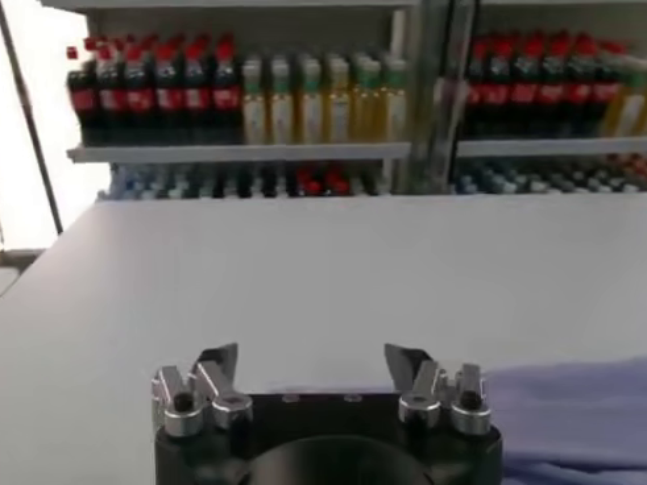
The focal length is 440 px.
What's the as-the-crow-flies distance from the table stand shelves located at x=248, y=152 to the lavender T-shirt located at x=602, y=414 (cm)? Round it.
95
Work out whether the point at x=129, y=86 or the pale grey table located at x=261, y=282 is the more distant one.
point at x=129, y=86
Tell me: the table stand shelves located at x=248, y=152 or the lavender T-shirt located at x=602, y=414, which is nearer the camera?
lavender T-shirt
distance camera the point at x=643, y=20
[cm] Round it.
145
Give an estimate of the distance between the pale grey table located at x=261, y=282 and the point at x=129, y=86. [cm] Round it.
82
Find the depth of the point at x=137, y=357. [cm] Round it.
35
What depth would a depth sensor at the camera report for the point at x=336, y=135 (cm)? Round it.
114
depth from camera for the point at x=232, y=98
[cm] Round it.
107
